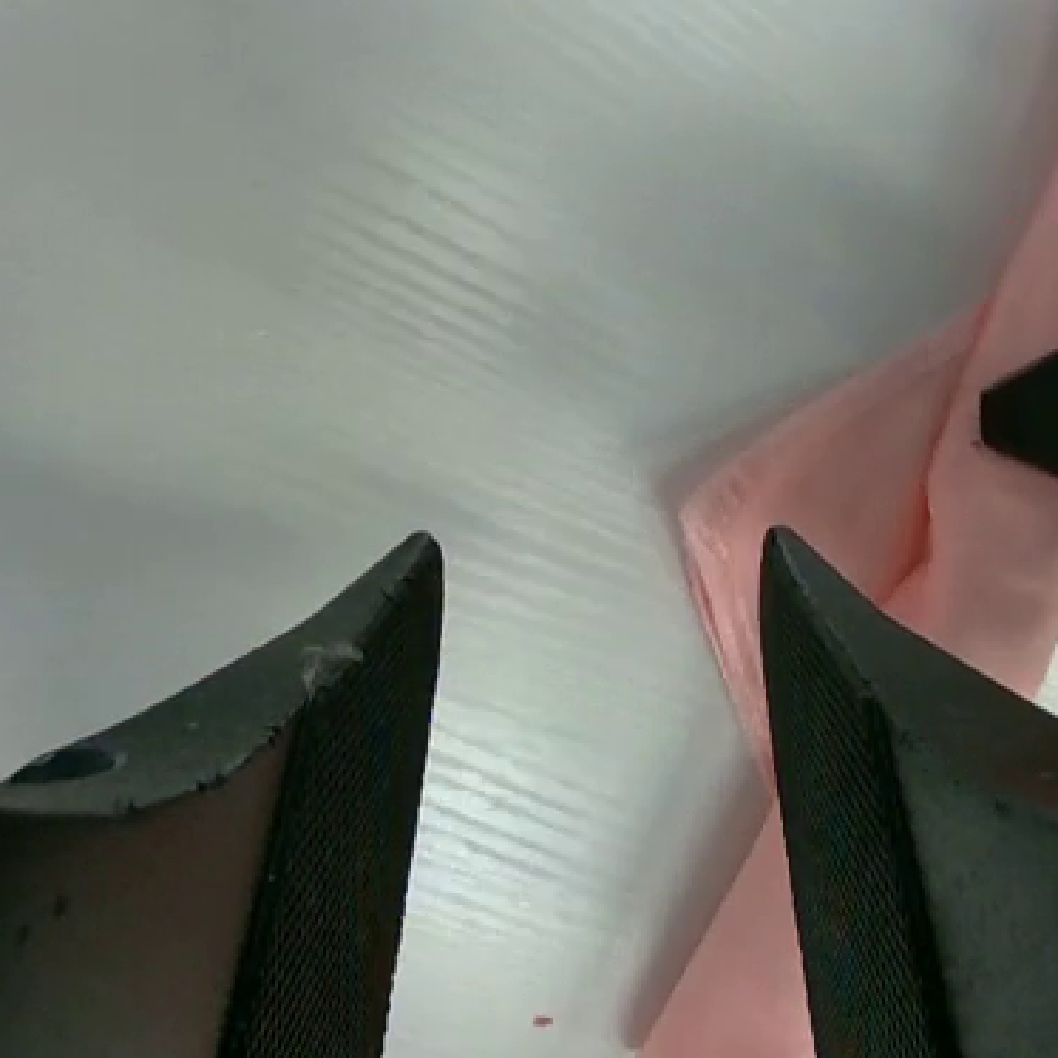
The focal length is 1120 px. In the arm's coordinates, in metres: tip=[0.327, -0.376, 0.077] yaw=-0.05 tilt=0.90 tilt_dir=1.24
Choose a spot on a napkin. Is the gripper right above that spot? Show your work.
Napkin: at (1014, 477)
Going straight down, the gripper lands at: (484, 502)
Offset right in the picture: about 0.108 m
Offset up in the picture: about 0.002 m
Picture right, in the arm's axes = (cos(yaw), sin(yaw)) = (cos(-0.05), sin(-0.05)) = (0.999, -0.050)
Picture up, in the arm's axes = (-sin(yaw), cos(yaw)) = (0.050, 0.999)
Move = offset right * picture right + offset up * picture up = 0.108 * (0.999, -0.050) + 0.002 * (0.050, 0.999) = (0.108, -0.003) m
Goal = tip + move = (0.327, -0.376) + (0.108, -0.003) = (0.435, -0.379) m
Length of the move = sqrt(0.108^2 + (-0.003)^2) = 0.108 m
Lined up (within 0.02 m)? 0.108 >= 0.02, so no
